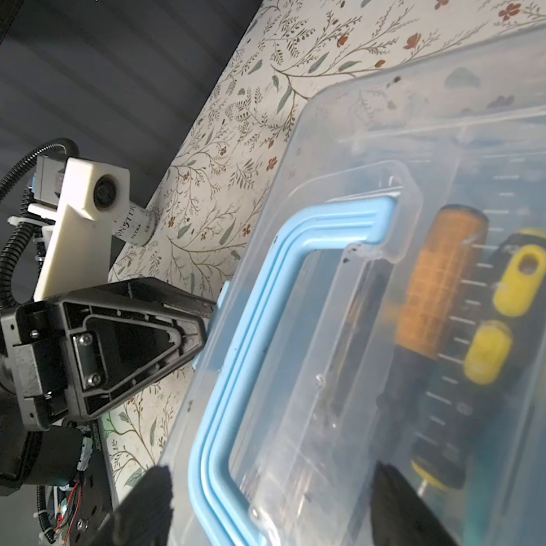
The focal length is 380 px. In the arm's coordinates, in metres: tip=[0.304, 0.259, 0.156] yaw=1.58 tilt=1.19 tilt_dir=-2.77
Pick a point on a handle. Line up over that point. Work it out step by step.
Handle: at (332, 225)
Where the gripper would land: (469, 509)
Error right in the image ≈ 0.014 m (measured parallel to the ground, though from here the point appears left of the landing spot)
Error up in the image ≈ 0.083 m
Image right, in the arm's axes = (cos(yaw), sin(yaw)) = (cos(1.58), sin(1.58)) = (-0.009, 1.000)
Image up, in the arm's axes = (-sin(yaw), cos(yaw)) = (-1.000, -0.009)
Move = error right × image right + error up × image up = 0.014 × (-0.009, 1.000) + 0.083 × (-1.000, -0.009) = (-0.083, 0.013) m
Target = tip + move = (0.304, 0.259) + (-0.083, 0.013) = (0.221, 0.272) m
Distance to move = √((-0.083)² + 0.013²) = 0.084 m
Lined up to begin with (within 0.02 m)? 0.084 ≥ 0.02, so no
